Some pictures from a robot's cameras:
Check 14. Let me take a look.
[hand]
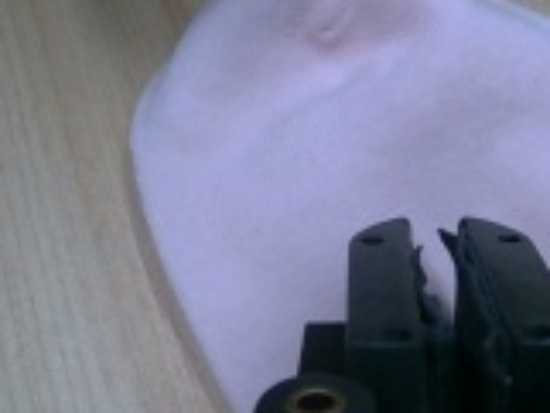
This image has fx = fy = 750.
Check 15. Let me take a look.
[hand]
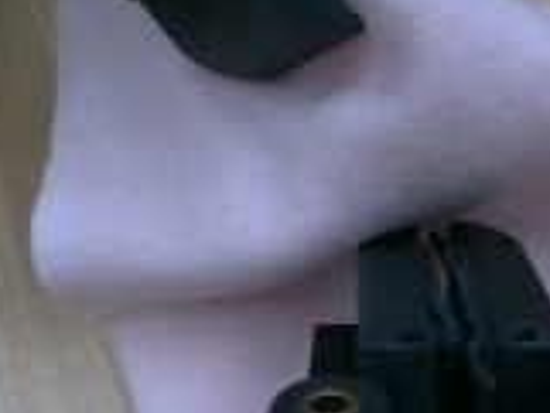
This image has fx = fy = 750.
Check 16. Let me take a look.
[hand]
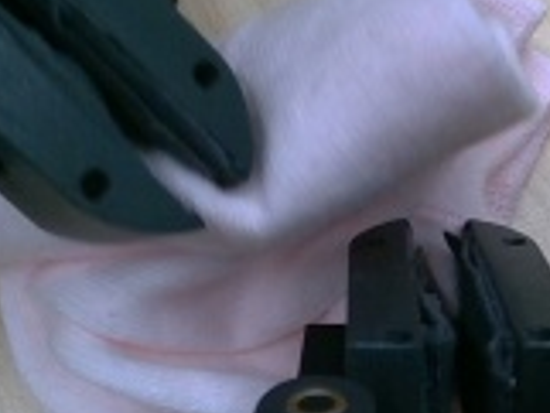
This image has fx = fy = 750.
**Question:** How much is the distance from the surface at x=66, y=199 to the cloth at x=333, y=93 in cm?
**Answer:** roughly 2.9 cm

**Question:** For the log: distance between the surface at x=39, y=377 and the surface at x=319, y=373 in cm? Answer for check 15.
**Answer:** roughly 5.6 cm

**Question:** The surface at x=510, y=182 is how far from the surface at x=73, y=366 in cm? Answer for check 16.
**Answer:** roughly 7.4 cm

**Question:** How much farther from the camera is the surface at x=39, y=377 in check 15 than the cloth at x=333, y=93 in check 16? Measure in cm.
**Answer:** 3.3 cm

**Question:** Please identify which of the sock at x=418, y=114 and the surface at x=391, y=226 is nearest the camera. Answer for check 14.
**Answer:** the surface at x=391, y=226

